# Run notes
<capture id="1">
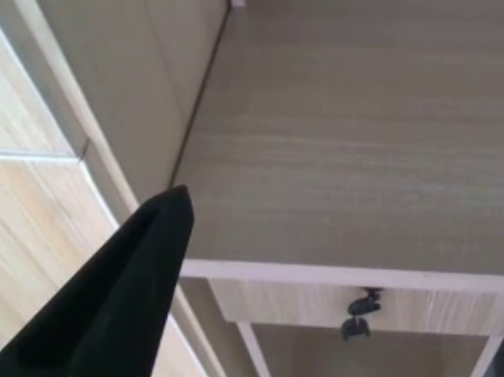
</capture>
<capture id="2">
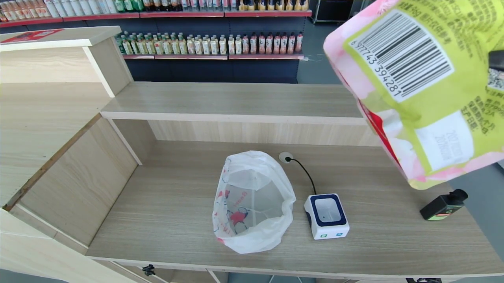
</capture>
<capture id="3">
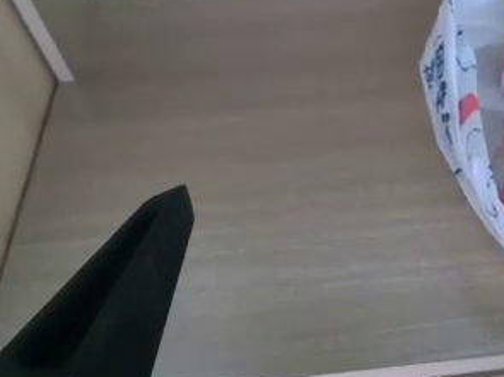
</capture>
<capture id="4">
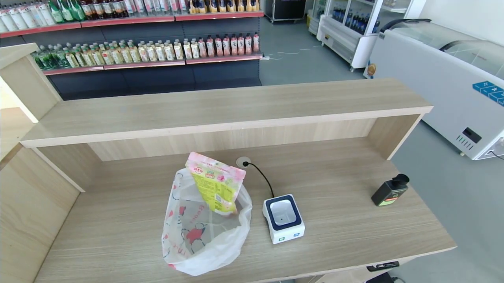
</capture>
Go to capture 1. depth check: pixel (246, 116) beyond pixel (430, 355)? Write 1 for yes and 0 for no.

0

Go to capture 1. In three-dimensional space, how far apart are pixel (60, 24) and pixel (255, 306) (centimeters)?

My estimate is 30.6 centimetres.

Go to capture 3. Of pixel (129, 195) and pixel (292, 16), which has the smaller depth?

Pixel (129, 195) is closest.

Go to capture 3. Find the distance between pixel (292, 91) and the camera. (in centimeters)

The depth is 56.9 centimetres.

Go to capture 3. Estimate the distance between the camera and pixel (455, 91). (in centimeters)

I'd say 42.3 centimetres.

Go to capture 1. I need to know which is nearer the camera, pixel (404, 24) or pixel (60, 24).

It's pixel (60, 24).

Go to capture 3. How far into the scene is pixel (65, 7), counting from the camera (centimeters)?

60.8 centimetres.

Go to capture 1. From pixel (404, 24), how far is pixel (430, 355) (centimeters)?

60.9 centimetres or so.

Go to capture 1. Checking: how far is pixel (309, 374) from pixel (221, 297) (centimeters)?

Just about 49.3 centimetres.

